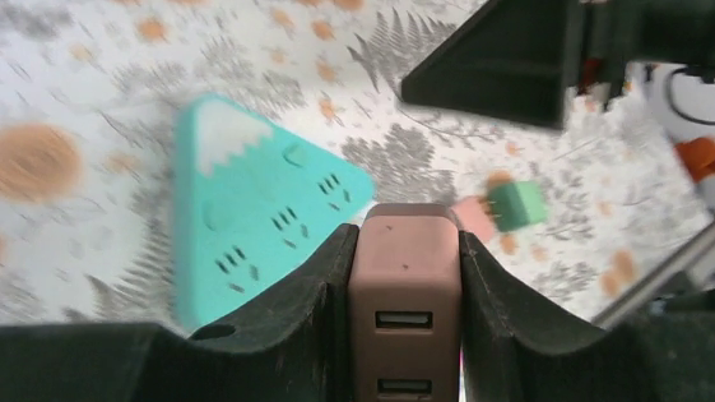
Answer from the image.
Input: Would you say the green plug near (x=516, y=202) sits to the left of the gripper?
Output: No
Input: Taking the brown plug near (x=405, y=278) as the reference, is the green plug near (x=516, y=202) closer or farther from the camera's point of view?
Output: Farther
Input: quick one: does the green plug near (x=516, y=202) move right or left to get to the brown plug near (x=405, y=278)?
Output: Left
